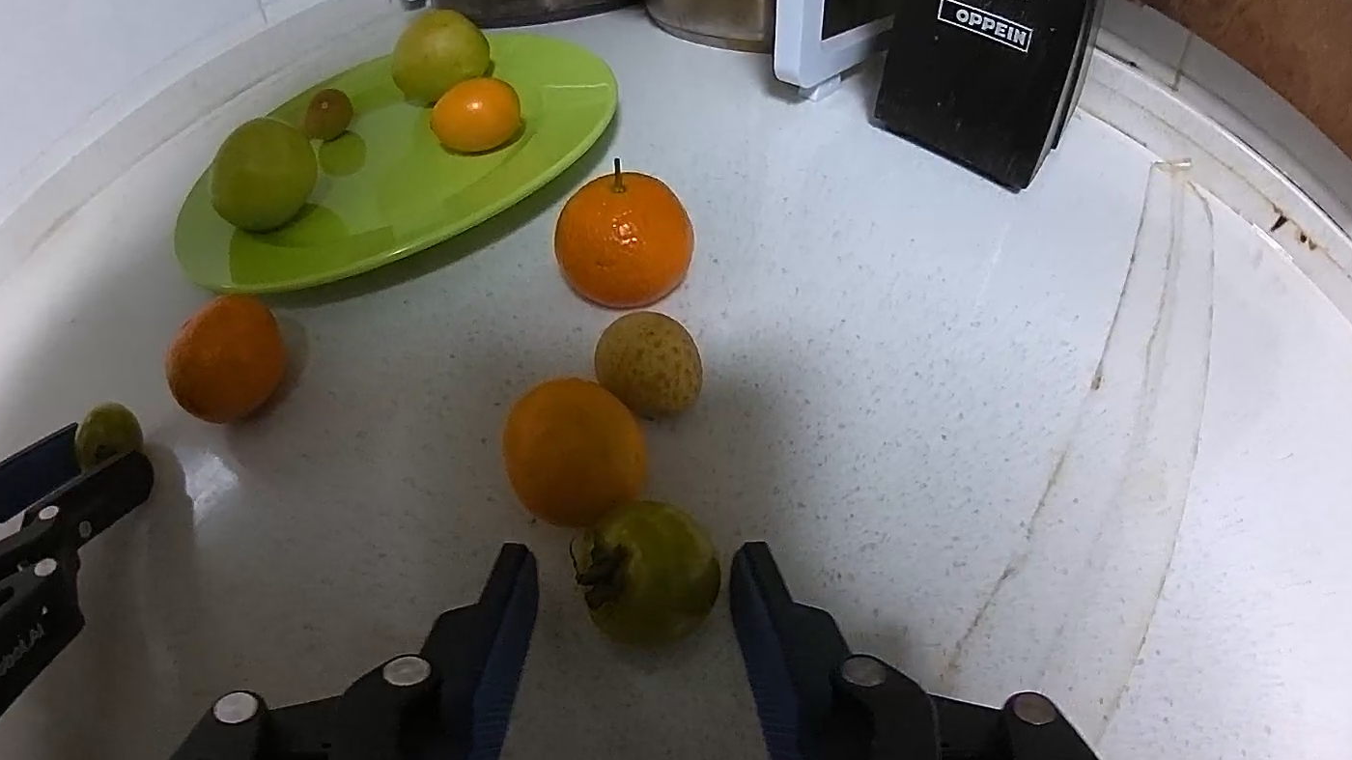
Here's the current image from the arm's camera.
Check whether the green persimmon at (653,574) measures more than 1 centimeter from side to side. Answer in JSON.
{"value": true}
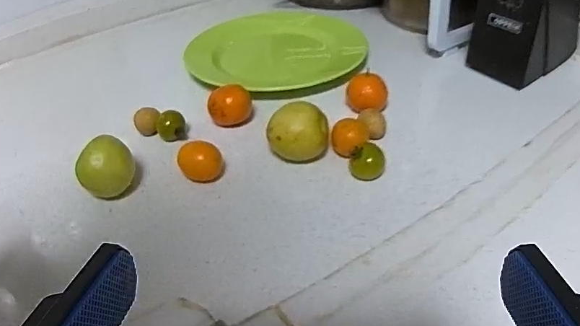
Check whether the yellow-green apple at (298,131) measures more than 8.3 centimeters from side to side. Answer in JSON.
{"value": false}
